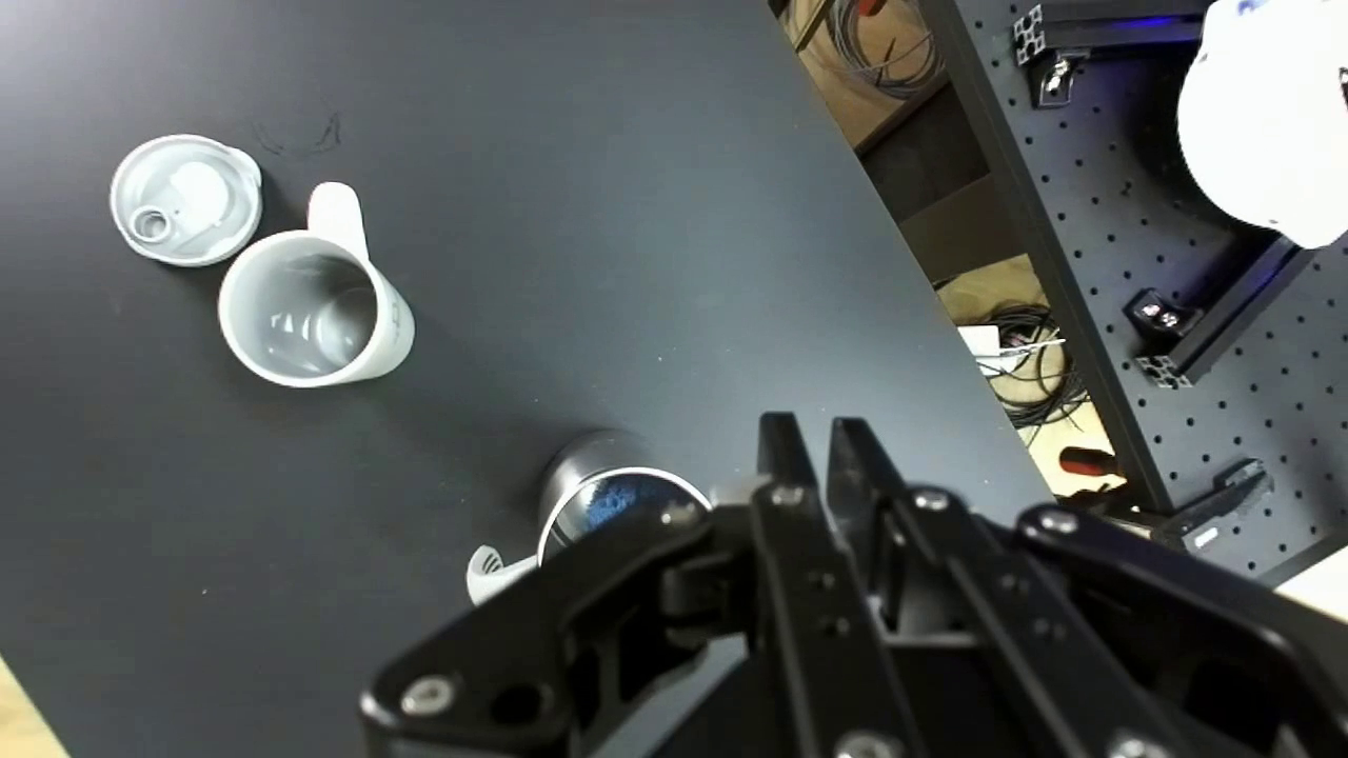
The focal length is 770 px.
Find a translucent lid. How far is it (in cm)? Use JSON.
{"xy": [186, 199], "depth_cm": 51.6}
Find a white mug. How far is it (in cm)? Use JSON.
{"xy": [316, 305], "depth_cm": 52.0}
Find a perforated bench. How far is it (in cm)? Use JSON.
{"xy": [1243, 422], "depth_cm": 58.6}
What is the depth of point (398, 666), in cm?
8.8
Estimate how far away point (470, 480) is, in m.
0.555
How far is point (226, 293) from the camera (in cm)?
41.2
